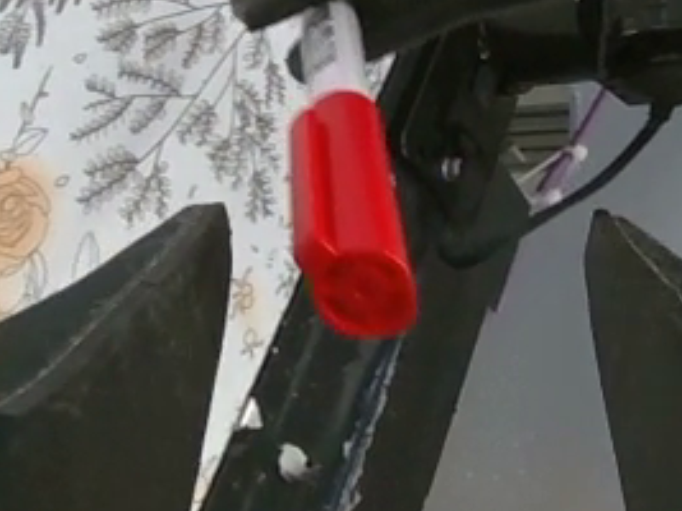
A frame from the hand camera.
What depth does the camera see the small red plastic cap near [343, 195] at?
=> 12.1 cm
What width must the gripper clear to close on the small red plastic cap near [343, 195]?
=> 1.3 cm
